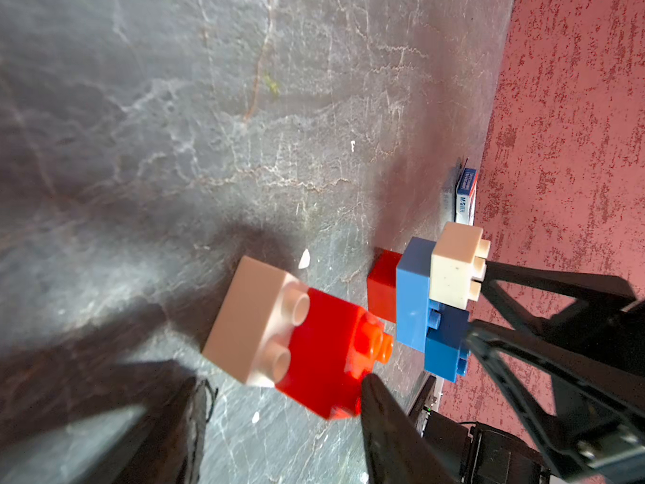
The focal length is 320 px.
Estimate how much forward motion is left before the fingertips draw level with the blue bar at (x=411, y=316).
3.6 in.

Estimate how much forward motion is left before the fingertips draw level with the small blue brick at (x=447, y=352).
3.1 in.

Estimate how much forward motion is left before the fingertips draw level with the red brick at (x=384, y=292).
4.0 in.

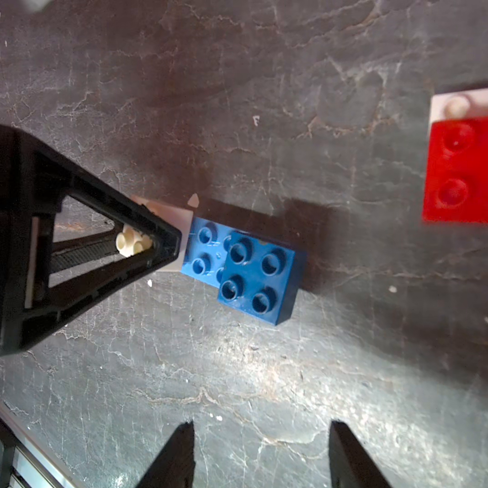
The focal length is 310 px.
Estimate how much forward motion is left before the fingertips draw level with the small blue brick at (x=257, y=280).
2.2 in.

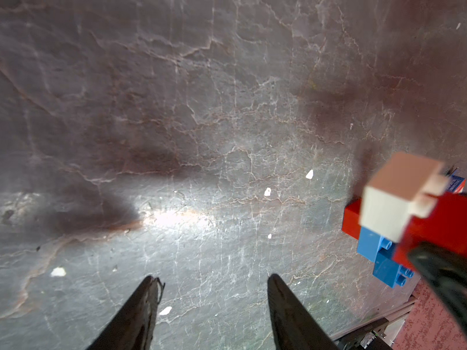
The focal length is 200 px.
Estimate how much forward motion is left before the fingertips draw level with the red brick at (x=352, y=221).
4.5 in.

